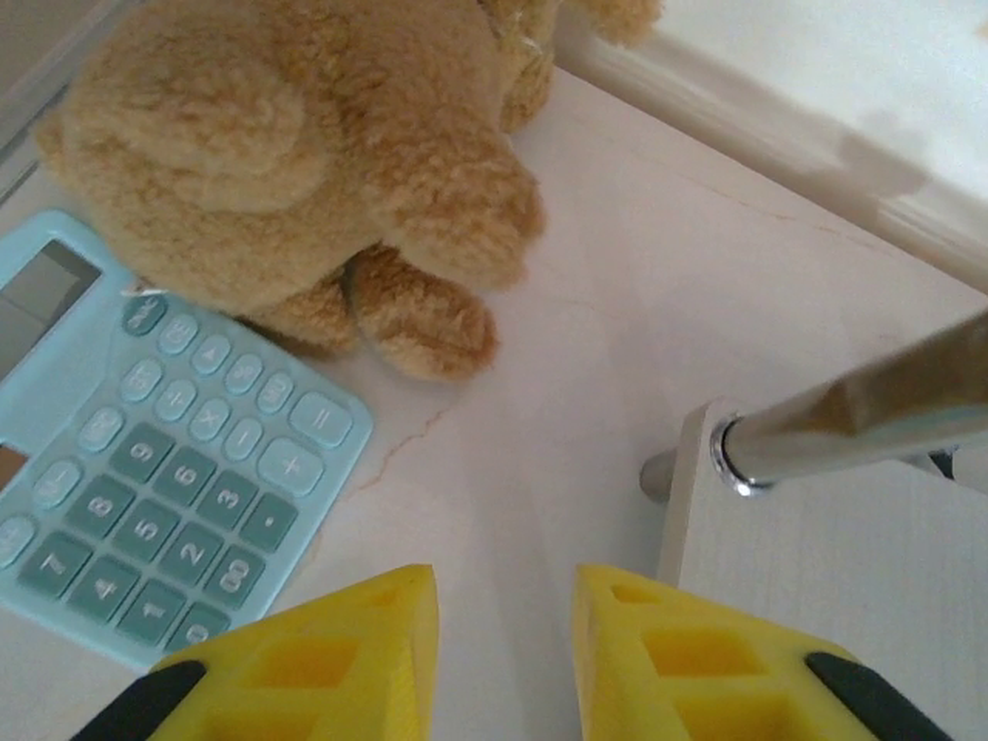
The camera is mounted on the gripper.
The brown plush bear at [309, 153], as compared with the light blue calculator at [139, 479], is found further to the right in the image.
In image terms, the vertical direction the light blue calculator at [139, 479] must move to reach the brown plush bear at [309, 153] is up.
